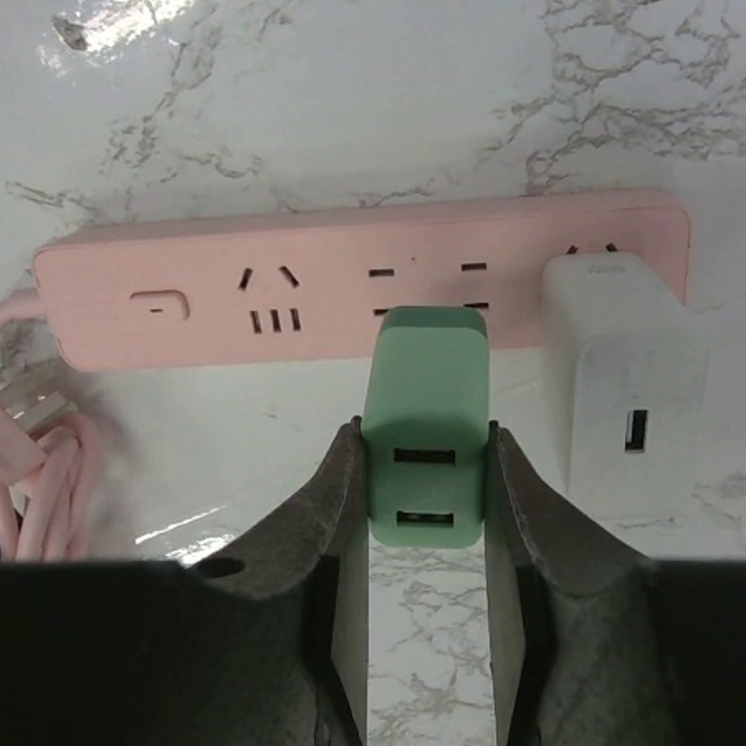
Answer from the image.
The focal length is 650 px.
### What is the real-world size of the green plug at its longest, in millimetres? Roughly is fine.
57

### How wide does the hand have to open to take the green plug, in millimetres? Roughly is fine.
26

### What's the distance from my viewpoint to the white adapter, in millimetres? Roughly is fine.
147

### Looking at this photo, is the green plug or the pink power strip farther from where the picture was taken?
pink power strip

